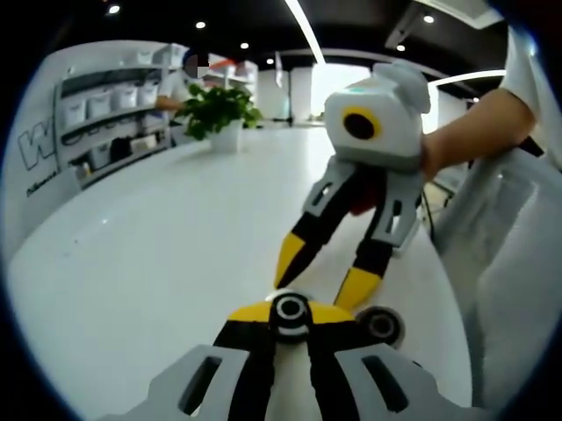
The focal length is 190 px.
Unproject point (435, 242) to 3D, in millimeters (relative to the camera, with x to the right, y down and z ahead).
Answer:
(220, 40, 210)

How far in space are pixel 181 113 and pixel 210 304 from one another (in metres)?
0.723

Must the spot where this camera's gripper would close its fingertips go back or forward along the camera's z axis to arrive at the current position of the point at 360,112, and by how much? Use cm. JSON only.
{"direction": "back", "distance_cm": 1.9}

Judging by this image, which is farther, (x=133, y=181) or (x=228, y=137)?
(x=228, y=137)

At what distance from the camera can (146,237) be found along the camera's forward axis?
0.215 meters

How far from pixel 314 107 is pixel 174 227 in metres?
5.252

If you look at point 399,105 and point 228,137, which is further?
point 228,137

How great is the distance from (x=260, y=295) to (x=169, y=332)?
88mm

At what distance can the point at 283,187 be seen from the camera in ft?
1.171

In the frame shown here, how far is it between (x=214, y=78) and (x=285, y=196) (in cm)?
355.9

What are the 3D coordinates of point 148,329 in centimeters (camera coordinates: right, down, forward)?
(-11.7, 9.7, 10.4)

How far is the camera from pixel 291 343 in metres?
0.109

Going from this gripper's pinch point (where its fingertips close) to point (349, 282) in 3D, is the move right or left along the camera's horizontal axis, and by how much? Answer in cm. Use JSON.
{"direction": "right", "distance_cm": 3.7}

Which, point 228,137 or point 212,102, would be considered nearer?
point 212,102

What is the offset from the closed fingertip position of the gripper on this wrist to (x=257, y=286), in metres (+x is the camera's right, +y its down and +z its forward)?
(-0.029, 0.006, 0.043)

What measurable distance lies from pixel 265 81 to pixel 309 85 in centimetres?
122.5

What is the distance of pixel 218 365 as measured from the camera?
50mm

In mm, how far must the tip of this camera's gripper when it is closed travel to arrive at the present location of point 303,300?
12

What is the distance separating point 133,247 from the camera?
0.193 metres

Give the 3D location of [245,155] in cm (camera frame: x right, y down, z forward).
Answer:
(-14.3, -20.9, 62.0)

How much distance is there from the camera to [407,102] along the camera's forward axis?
0.087 meters

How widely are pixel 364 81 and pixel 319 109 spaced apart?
5239 millimetres

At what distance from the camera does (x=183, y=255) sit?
18.9cm

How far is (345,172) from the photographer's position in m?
0.150

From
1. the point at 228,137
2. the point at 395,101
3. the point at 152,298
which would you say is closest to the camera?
the point at 395,101

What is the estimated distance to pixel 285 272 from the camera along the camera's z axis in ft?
0.465

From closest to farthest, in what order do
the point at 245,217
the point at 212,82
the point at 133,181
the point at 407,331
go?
the point at 407,331
the point at 245,217
the point at 133,181
the point at 212,82
